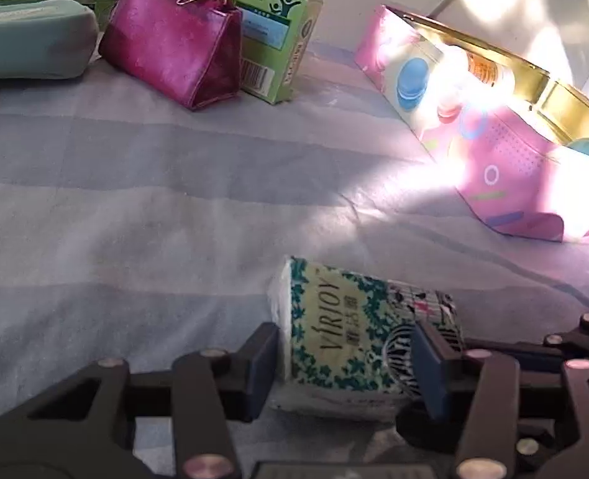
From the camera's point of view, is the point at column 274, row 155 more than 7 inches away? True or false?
true
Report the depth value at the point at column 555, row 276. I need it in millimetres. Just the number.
271
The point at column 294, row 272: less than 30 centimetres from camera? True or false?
true
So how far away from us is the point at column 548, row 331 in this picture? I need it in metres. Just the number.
0.227
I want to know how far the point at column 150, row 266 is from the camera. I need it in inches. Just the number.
7.2
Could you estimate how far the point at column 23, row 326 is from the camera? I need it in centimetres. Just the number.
14.2
